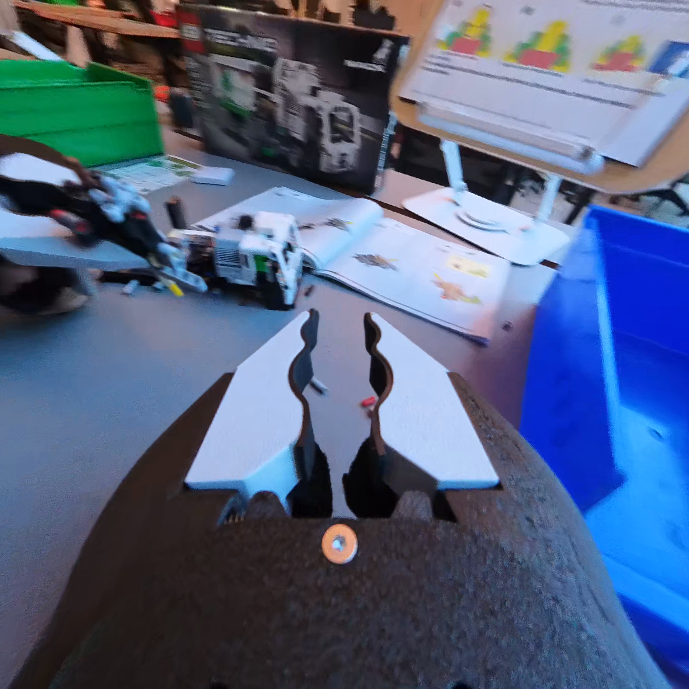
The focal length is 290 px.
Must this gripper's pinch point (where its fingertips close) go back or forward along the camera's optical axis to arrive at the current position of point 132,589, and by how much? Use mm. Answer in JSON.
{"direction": "back", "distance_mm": 108}

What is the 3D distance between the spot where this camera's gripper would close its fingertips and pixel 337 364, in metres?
0.097

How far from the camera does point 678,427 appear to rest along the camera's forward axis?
232mm

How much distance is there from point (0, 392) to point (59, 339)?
0.052 metres

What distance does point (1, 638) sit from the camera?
4.91 inches

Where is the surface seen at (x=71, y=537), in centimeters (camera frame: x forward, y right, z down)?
(15.0, -14.2, 10.0)

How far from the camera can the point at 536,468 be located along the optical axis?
0.066 metres

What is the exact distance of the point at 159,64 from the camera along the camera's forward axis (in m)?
4.267

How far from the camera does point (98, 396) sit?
204 millimetres

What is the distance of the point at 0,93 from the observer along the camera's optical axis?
356mm

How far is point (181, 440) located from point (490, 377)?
24.4 centimetres

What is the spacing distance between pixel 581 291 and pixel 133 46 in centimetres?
660.0

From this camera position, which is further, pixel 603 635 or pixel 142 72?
pixel 142 72

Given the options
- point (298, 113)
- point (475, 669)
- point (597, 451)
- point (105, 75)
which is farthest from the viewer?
point (105, 75)

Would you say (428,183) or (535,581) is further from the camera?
(428,183)

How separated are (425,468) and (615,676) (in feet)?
0.118

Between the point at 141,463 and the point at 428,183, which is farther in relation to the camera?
the point at 428,183

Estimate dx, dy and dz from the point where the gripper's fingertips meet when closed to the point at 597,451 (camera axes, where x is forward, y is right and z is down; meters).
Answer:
(-0.043, 0.096, 0.056)

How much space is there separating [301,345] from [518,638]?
0.288 feet

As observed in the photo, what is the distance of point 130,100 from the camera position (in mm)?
454

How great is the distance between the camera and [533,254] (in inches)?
15.77

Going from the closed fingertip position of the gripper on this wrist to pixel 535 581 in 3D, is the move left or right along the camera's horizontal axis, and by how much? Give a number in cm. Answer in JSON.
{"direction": "right", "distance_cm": 3.1}

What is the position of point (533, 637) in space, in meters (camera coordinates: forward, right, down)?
(0.040, 0.026, 0.040)

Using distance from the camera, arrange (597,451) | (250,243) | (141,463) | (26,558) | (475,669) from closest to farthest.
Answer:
1. (475,669)
2. (141,463)
3. (597,451)
4. (26,558)
5. (250,243)

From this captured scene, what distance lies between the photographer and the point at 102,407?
0.654 ft

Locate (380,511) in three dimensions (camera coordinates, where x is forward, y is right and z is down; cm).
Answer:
(17.2, 2.1, 9.9)

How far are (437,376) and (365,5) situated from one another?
6.578 m
